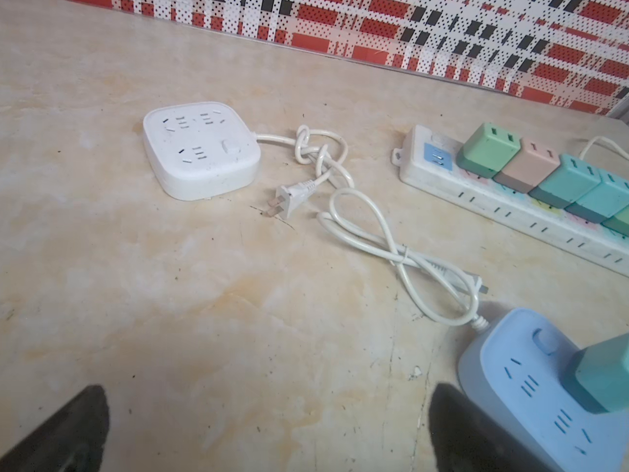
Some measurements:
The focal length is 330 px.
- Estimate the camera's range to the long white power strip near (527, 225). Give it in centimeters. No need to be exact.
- approx. 37 centimeters
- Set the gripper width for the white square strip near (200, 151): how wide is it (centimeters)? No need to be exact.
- approx. 10 centimeters
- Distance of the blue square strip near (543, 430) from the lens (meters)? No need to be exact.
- approx. 0.22 meters
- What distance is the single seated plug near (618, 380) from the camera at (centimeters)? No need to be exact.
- approx. 21 centimeters
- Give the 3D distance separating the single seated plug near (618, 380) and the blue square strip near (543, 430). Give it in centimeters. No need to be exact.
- approx. 5 centimeters
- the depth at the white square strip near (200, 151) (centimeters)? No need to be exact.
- approx. 30 centimeters
